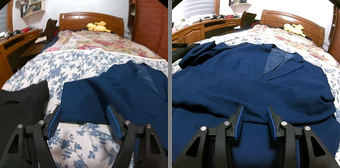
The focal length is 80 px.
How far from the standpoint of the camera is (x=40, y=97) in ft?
0.570

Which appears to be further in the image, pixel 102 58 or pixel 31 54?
pixel 31 54

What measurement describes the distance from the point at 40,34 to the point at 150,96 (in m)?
1.895

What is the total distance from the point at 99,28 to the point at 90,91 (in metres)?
1.499

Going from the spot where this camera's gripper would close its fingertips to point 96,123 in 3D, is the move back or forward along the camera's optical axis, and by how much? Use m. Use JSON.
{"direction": "forward", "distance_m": 0.035}

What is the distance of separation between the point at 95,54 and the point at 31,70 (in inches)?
14.64

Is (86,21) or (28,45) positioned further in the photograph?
(86,21)

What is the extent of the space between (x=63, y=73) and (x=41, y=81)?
11.5cm

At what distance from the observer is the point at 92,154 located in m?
0.105

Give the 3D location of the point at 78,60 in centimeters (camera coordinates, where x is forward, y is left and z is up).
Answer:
(38.9, 3.0, 11.6)

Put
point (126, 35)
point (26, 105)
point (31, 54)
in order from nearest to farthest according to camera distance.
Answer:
1. point (26, 105)
2. point (31, 54)
3. point (126, 35)

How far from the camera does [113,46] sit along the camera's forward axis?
69.0 cm

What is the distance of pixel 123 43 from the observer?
0.923 meters

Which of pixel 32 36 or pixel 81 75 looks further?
pixel 32 36

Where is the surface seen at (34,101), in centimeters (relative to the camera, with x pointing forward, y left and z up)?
(15.7, 11.4, -3.9)

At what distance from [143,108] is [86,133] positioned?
0.163m

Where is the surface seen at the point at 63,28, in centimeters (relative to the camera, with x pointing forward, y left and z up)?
(130.3, 41.7, 114.4)

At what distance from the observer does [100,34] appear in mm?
1161

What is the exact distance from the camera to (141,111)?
0.162 metres

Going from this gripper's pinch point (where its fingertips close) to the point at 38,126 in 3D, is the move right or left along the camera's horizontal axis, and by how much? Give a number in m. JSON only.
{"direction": "left", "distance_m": 0.045}

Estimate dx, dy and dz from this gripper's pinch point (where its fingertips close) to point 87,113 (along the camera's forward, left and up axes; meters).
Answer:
(0.045, -0.007, -0.029)

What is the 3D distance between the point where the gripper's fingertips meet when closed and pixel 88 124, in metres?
0.061

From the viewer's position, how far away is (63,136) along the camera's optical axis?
137mm

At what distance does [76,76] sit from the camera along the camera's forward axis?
0.963ft

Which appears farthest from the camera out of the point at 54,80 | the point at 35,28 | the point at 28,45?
the point at 35,28

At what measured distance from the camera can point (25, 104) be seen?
5.56 inches
